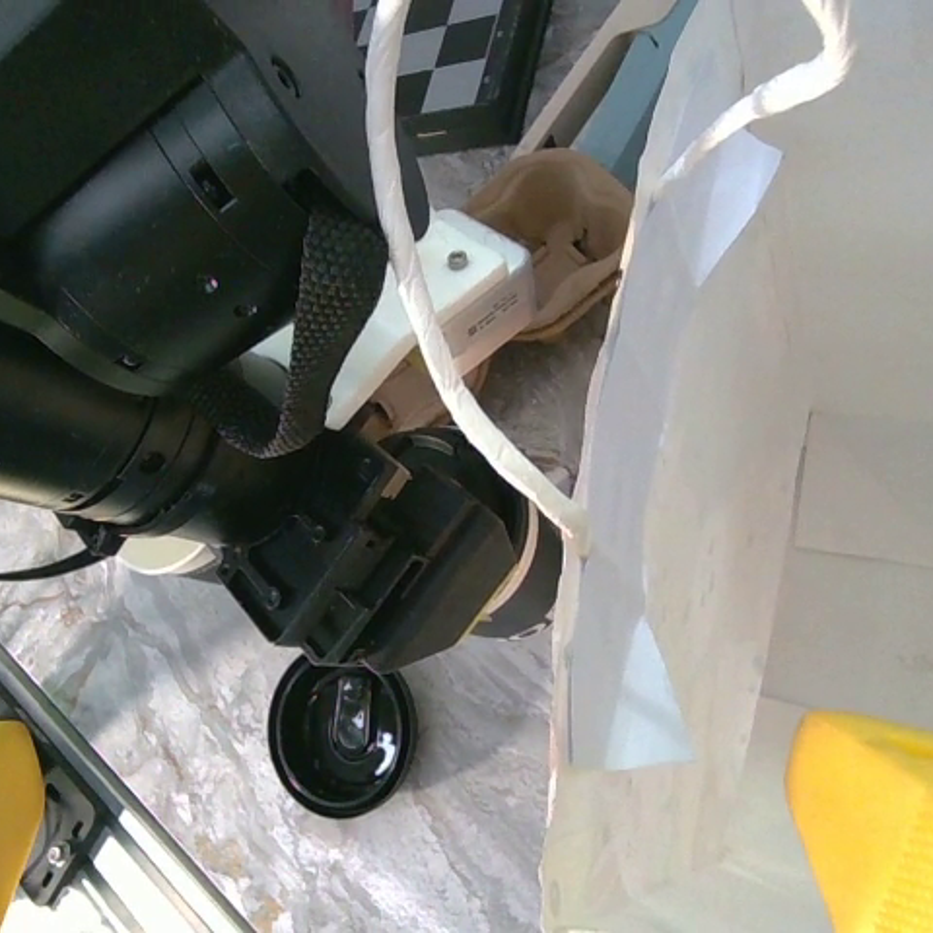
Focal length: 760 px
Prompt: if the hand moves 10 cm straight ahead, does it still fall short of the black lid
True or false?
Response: true

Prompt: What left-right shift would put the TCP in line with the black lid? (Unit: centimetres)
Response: Something like 3.6 cm left.

